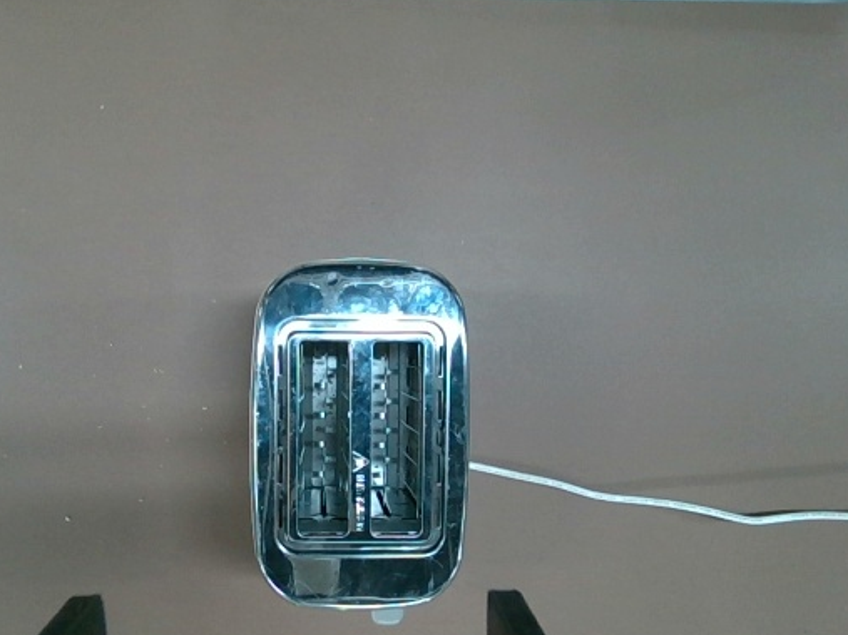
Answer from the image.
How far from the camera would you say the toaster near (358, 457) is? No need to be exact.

46 cm

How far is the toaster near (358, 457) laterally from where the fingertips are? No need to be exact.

right 3 cm

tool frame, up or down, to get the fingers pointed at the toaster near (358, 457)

down

